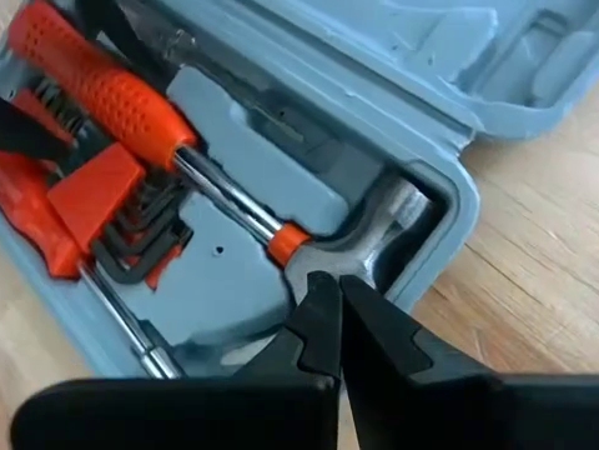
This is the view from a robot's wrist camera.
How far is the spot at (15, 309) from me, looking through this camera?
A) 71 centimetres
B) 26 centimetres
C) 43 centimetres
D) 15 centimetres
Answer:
D) 15 centimetres
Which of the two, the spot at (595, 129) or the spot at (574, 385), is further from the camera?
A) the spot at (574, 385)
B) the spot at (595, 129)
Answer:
B) the spot at (595, 129)
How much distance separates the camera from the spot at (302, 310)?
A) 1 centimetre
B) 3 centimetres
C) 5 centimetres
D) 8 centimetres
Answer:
D) 8 centimetres
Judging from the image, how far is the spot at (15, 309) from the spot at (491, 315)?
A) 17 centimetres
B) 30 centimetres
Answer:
A) 17 centimetres
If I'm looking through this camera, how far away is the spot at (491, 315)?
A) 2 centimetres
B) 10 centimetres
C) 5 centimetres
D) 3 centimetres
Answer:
B) 10 centimetres
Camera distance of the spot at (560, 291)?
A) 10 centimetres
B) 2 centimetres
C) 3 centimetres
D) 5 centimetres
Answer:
A) 10 centimetres
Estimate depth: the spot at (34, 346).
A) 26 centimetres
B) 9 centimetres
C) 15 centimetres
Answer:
C) 15 centimetres
